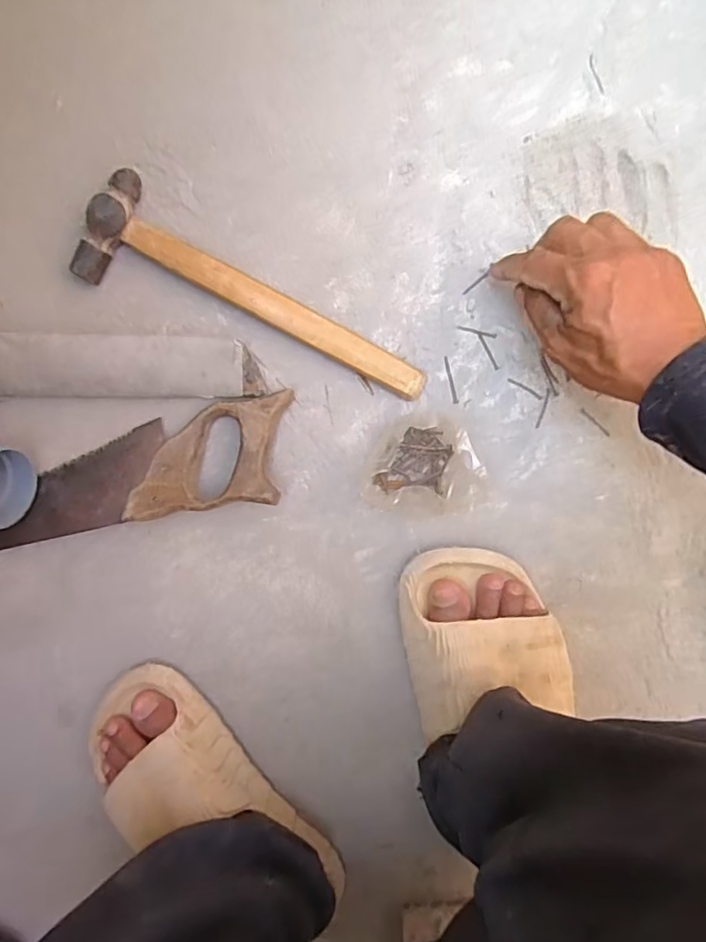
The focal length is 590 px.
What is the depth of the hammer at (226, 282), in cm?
46.7
